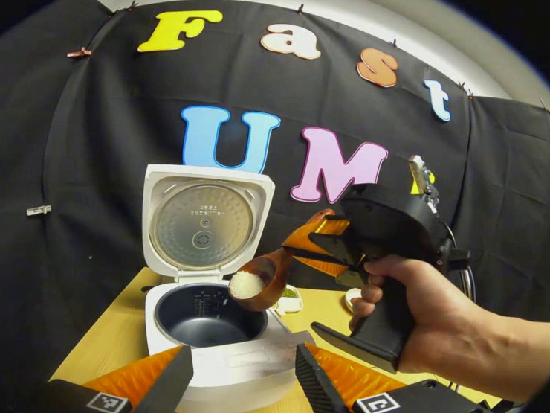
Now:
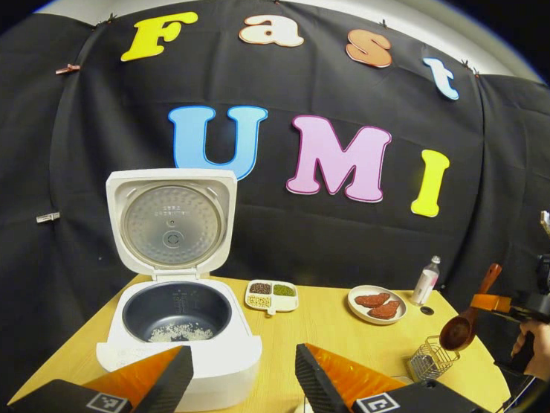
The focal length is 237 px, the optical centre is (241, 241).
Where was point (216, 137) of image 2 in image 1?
[228, 139]
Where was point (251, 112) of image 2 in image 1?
[265, 119]
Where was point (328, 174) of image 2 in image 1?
[329, 184]
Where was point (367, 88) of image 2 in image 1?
[371, 105]
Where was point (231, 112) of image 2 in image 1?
[245, 117]
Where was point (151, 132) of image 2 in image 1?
[160, 128]
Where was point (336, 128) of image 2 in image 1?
[340, 141]
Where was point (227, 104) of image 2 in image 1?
[241, 108]
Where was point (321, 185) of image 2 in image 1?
[322, 194]
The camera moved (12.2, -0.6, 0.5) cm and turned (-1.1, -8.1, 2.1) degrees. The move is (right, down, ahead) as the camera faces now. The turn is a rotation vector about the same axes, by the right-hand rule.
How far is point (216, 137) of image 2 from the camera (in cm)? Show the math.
In image 1: (228, 139)
Lens distortion: too large to triangulate
Depth ≈ 67.5 cm
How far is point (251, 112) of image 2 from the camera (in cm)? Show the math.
In image 1: (265, 119)
Lens distortion: too large to triangulate
Depth ≈ 64.2 cm
